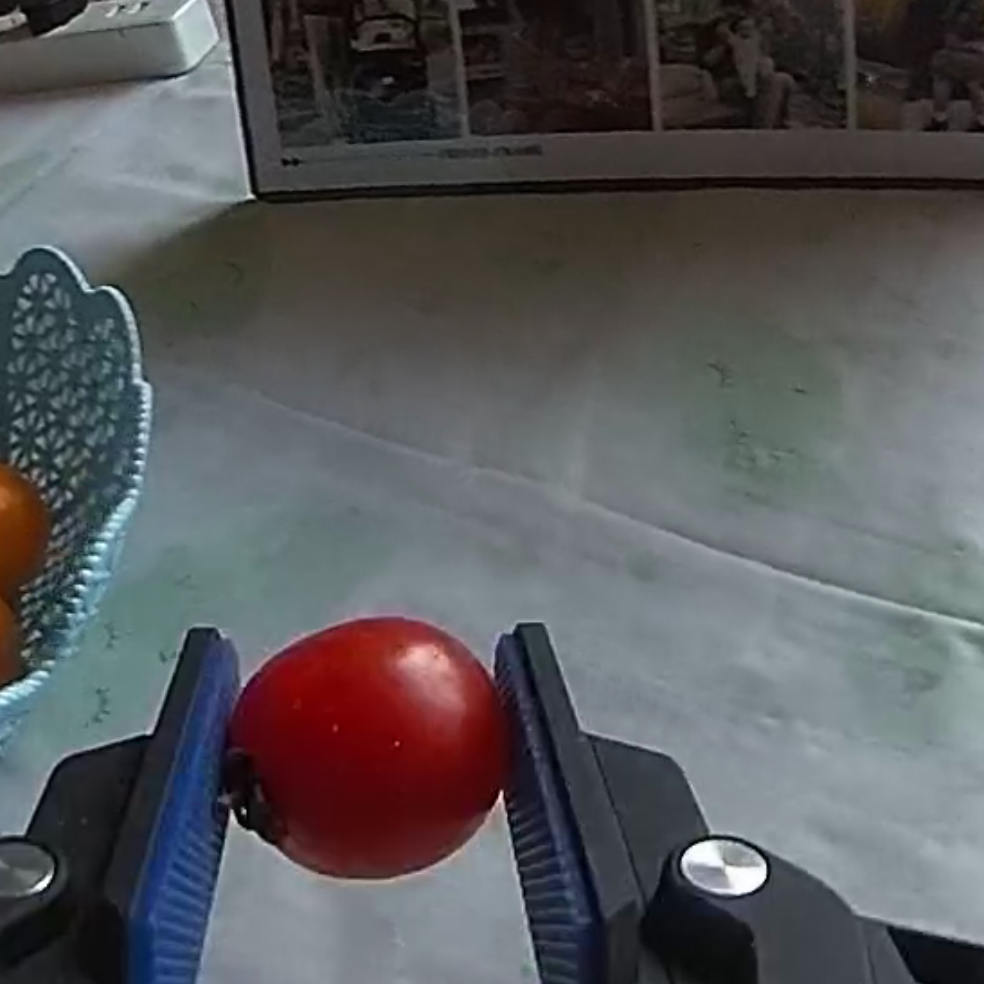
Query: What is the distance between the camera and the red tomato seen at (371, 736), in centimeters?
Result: It's roughly 10.1 centimeters from the lens.
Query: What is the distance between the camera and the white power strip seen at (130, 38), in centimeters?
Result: It's roughly 50.7 centimeters from the lens.
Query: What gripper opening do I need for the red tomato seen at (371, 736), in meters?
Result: The red tomato seen at (371, 736): about 0.026 meters.
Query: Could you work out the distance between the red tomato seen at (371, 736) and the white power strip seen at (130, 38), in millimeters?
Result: approx 465 millimeters
